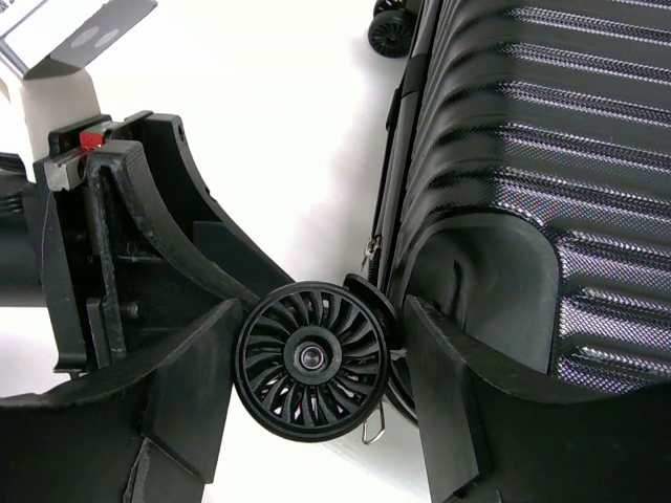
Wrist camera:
Guess how far the luggage at <567, 157> is from the lens. Round it.
Depth: 18 cm.
The point at <541, 15> or the point at <360, 206>: which one is farther away from the camera?
The point at <360, 206> is the farther one.
Let me know the depth of the point at <259, 254>. Round it.
Its depth is about 22 cm.
